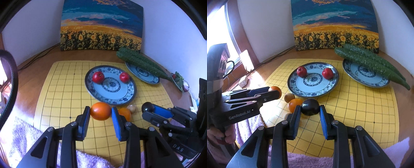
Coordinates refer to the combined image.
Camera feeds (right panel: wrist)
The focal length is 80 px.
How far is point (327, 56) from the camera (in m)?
0.318
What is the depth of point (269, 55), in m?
0.482
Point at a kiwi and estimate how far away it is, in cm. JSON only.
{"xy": [289, 97], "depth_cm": 18.6}
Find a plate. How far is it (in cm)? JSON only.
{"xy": [334, 82], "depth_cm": 19.3}
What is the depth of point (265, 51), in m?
0.451
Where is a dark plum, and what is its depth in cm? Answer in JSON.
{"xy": [310, 108], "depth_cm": 11.1}
